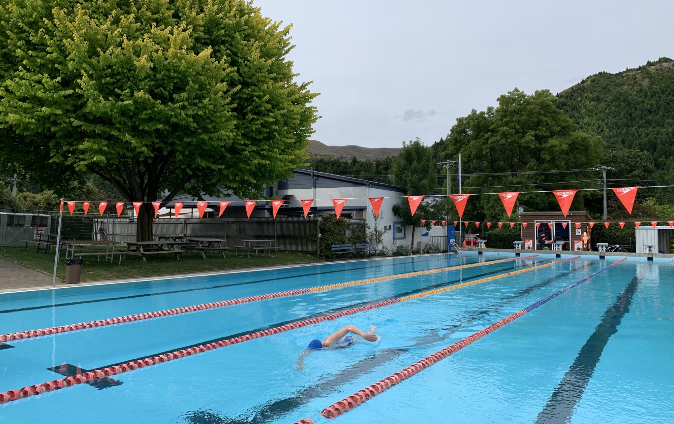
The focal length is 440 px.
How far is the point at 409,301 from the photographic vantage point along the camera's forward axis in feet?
35.5

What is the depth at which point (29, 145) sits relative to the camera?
51.5 feet

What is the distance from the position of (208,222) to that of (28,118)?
1455 cm

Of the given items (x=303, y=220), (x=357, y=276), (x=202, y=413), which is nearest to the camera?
(x=202, y=413)

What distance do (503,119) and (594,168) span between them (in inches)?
396

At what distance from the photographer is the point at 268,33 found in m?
17.0

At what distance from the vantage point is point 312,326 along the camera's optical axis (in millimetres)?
7977

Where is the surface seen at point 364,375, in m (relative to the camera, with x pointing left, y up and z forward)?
(-0.33, -2.00, 5.38)

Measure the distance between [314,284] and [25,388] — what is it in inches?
368

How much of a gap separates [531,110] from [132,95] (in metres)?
40.8

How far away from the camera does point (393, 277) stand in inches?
615

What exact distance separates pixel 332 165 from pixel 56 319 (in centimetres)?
6057

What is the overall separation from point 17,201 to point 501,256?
4440 cm

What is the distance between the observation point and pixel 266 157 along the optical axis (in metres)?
15.6

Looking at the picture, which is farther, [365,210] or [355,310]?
[365,210]

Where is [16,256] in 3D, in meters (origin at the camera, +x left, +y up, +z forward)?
(12.06, -1.67, 16.55)

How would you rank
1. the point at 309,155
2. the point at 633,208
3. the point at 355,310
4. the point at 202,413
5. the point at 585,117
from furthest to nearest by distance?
the point at 585,117 > the point at 633,208 > the point at 309,155 > the point at 355,310 > the point at 202,413

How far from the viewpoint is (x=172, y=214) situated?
1198 inches

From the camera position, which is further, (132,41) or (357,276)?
(357,276)

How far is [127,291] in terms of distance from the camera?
11.5 metres

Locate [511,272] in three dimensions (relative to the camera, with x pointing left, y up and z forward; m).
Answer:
(-7.26, -2.54, 18.30)

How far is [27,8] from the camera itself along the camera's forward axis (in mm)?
13195

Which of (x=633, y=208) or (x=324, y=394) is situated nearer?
(x=324, y=394)
